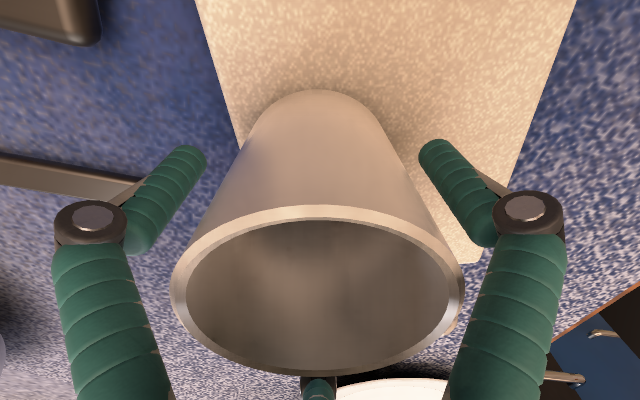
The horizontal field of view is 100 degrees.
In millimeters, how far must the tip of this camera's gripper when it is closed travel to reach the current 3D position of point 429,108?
77

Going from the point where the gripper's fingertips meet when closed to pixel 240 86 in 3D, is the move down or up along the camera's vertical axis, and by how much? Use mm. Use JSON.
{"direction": "up", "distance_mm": 59}

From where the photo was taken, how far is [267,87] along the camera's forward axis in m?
0.131

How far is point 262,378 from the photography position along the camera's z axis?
363 millimetres

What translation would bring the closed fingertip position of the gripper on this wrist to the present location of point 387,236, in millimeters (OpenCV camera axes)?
(33, 12, -6)

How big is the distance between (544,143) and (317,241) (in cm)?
14.7

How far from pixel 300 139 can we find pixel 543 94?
5.76 inches

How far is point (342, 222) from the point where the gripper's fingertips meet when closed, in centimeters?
3.2

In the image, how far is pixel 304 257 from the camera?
0.456 feet

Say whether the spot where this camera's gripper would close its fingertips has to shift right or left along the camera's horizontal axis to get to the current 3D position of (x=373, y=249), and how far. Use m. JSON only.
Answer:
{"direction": "right", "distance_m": 0.028}

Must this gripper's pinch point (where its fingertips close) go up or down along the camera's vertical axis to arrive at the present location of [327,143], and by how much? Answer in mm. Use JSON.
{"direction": "up", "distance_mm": 21}

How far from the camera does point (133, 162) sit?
0.168 metres

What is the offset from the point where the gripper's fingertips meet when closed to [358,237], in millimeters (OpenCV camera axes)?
(23, 15, 11)

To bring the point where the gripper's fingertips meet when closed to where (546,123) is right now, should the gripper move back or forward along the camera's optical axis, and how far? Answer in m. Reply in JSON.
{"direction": "forward", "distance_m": 0.025}

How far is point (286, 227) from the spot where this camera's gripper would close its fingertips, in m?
0.028

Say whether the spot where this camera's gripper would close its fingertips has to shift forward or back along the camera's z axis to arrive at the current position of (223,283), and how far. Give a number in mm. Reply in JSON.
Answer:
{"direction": "back", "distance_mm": 32}

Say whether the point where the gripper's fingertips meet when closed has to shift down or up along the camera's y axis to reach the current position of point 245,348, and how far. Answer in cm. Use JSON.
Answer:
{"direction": "down", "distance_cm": 4.7}

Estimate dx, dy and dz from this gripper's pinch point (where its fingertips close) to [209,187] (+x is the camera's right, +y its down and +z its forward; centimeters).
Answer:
(-7.0, -1.3, 4.9)

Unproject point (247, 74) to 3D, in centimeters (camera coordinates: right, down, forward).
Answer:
(-3.4, -5.9, 12.7)

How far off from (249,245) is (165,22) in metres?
0.109
